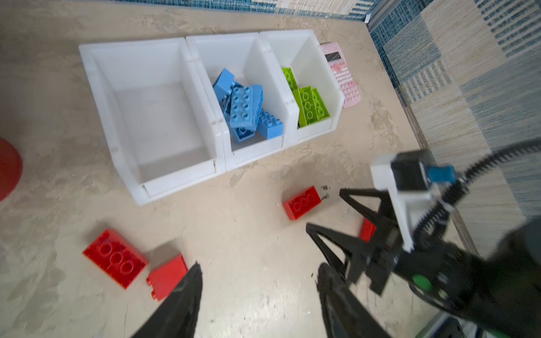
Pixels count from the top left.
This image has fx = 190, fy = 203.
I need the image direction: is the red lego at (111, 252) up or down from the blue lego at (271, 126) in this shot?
down

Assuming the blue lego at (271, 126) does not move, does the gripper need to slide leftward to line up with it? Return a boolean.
false

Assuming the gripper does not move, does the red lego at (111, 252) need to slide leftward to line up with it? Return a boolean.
false

